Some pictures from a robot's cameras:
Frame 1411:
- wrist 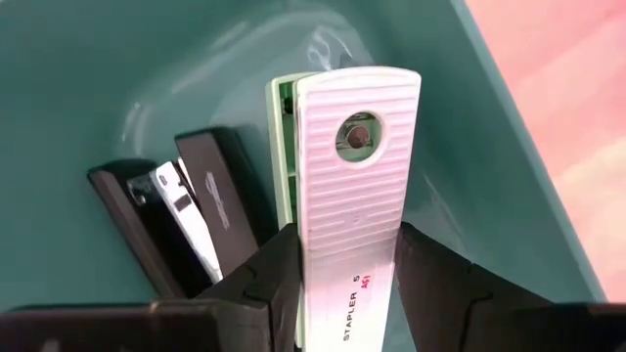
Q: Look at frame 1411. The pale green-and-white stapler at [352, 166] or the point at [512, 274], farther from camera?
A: The point at [512, 274].
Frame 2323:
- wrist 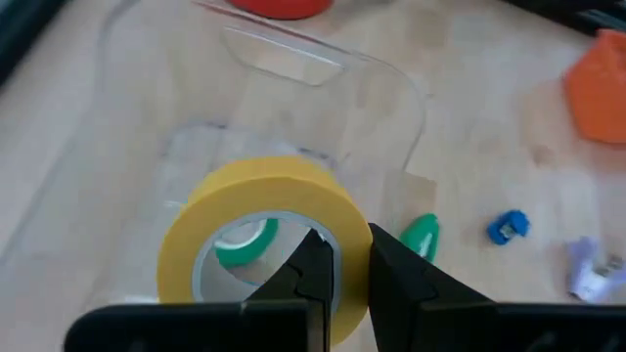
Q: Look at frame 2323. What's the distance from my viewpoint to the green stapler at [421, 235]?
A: 24.8 centimetres.
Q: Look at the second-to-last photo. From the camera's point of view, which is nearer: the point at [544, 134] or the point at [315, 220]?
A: The point at [315, 220].
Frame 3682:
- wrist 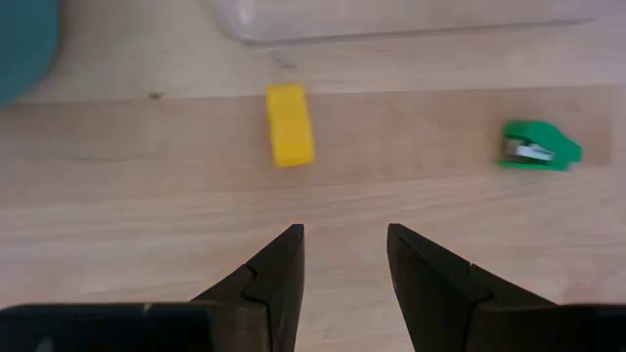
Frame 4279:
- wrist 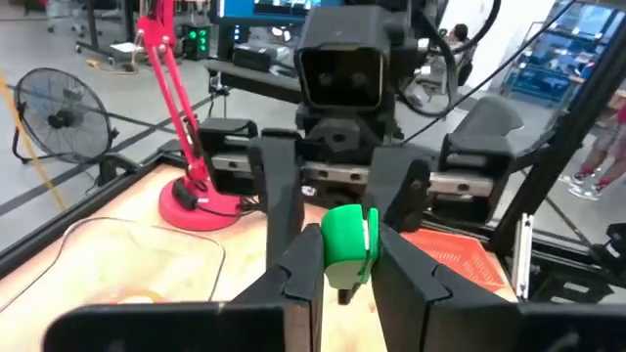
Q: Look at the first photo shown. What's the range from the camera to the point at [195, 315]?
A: Looks like 3.6 centimetres.
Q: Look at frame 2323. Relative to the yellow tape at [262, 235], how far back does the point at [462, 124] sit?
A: 8.6 centimetres, approximately.
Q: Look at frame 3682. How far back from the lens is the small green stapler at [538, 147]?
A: The camera is 16.9 centimetres from the small green stapler at [538, 147].
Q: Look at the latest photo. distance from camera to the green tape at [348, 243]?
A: The green tape at [348, 243] sits about 9.3 centimetres away.
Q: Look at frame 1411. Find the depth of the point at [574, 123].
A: It's 14.1 centimetres away.
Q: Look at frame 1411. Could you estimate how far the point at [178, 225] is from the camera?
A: I'd say 15.4 centimetres.
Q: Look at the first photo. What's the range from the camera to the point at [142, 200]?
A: Close to 14.9 centimetres.
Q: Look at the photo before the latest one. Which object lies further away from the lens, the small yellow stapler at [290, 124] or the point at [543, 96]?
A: The point at [543, 96] lies farther out.
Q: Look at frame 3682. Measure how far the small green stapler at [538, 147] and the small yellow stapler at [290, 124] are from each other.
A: My estimate is 13.5 centimetres.
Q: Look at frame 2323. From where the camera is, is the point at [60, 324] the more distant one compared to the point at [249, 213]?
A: yes
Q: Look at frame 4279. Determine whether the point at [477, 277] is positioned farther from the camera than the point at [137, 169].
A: no
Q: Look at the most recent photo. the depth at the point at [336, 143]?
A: Maybe 19.4 centimetres.
